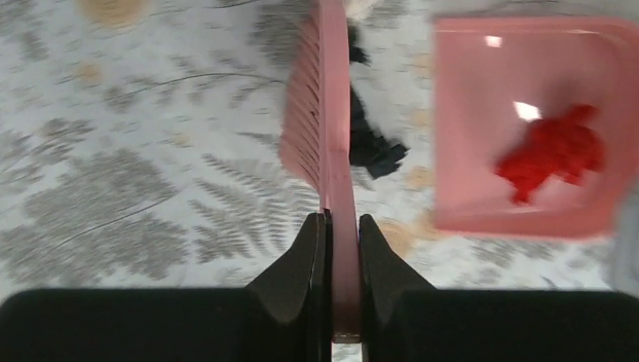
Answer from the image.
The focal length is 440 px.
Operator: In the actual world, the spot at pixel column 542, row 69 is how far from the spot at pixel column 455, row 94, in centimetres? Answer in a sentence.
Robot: The spot at pixel column 542, row 69 and the spot at pixel column 455, row 94 sit about 5.5 centimeters from each other.
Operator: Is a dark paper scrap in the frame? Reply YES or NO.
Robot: YES.
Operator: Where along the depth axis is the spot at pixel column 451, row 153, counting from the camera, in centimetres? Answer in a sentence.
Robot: The distance between the lens and the spot at pixel column 451, row 153 is 29.0 centimeters.
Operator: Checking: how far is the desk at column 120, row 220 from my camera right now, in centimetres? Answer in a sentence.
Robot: In camera coordinates, the desk at column 120, row 220 has a depth of 32.7 centimeters.
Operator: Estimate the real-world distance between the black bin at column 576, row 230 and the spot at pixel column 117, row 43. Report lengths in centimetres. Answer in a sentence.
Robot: This image doesn't seem to have a black bin in it.
